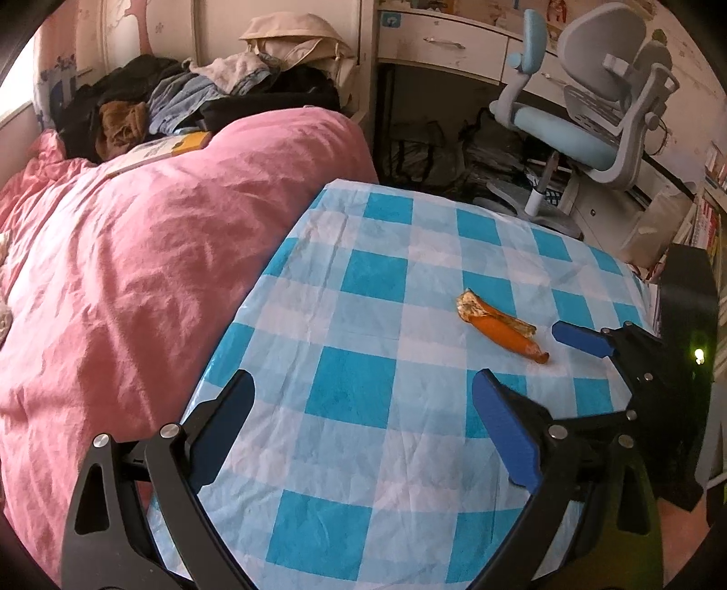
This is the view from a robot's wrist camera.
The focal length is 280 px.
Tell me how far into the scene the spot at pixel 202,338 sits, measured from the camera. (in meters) 0.192
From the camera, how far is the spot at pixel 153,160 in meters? 0.382
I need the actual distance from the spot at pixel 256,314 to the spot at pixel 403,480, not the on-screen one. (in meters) 0.167
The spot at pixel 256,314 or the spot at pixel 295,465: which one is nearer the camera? spot at pixel 295,465
